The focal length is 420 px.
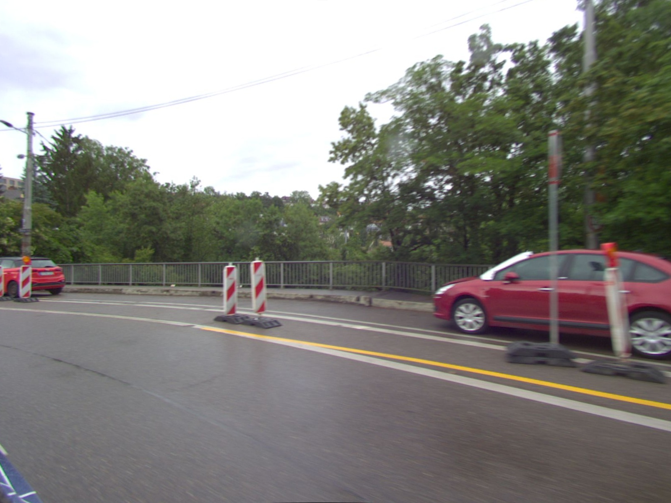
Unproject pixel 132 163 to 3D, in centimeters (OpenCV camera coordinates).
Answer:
(-3073, -1288, 6239)

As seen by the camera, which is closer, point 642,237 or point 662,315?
point 662,315

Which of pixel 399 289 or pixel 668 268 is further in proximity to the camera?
pixel 399 289

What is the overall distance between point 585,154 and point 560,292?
7668mm

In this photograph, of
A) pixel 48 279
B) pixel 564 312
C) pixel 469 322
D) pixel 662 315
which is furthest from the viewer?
pixel 48 279

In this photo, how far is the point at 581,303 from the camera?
6288 mm

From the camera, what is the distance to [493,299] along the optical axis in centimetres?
720

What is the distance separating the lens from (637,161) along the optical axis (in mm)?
9517

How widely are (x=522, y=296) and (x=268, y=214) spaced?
36432 mm

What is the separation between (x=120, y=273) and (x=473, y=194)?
28.5 metres

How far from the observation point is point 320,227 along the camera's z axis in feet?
143

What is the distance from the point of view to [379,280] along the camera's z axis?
1438cm

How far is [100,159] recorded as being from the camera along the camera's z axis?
214ft

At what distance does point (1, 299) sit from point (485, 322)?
15.4 meters

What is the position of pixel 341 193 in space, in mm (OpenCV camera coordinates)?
(180, -1926, 14123)

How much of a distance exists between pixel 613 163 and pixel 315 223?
3322 centimetres

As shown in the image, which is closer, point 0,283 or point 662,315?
point 662,315

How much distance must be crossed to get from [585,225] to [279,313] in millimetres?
8083

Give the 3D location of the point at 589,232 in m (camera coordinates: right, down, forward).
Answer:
(6.79, -0.51, 11.40)

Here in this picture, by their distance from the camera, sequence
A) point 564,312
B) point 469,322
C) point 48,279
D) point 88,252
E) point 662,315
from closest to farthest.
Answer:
point 662,315 < point 564,312 < point 469,322 < point 48,279 < point 88,252

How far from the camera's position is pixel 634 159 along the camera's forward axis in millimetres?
9114

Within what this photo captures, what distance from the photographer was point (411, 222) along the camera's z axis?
1535 centimetres

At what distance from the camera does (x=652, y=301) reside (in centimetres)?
573
